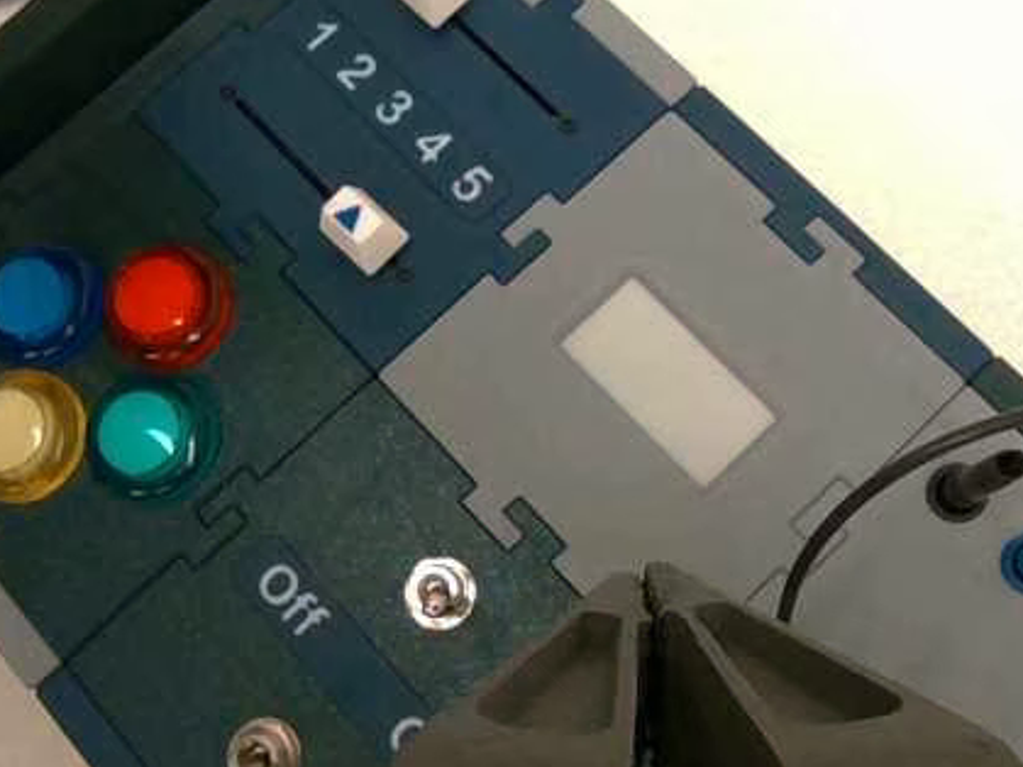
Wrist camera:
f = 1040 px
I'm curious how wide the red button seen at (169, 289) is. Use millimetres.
28 millimetres

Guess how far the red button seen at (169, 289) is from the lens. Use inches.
9.8 inches

